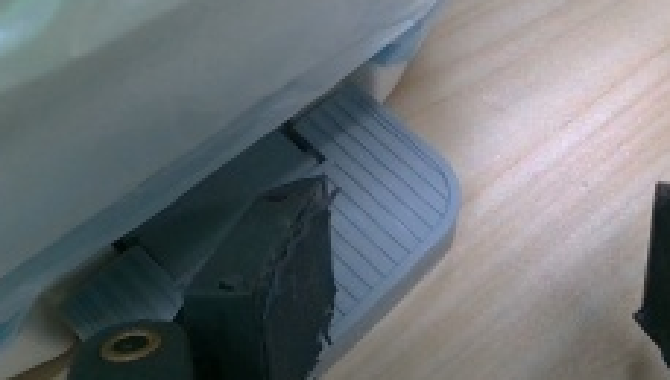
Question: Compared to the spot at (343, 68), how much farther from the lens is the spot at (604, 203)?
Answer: About 2.2cm

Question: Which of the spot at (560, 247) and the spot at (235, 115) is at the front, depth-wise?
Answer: The spot at (235, 115)

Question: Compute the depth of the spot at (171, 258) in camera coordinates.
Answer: About 11.9cm

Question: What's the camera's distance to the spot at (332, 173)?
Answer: About 12.5cm

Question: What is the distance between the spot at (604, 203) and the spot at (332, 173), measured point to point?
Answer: About 5.5cm

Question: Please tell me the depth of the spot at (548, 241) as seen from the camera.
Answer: About 12.0cm

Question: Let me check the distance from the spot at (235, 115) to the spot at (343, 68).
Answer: About 1.9cm

